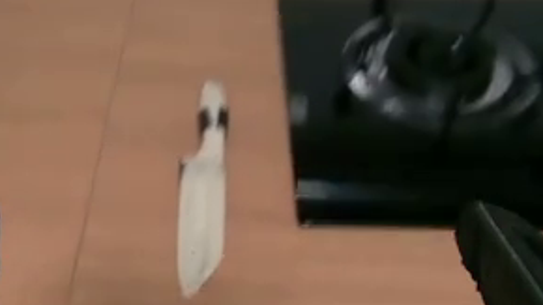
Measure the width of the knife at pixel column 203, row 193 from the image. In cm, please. about 4.3 cm
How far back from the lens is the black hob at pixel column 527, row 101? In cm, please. about 64.9 cm
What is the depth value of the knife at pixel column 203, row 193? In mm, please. about 560 mm
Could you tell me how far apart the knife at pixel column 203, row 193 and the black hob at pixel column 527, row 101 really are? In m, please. about 0.376 m
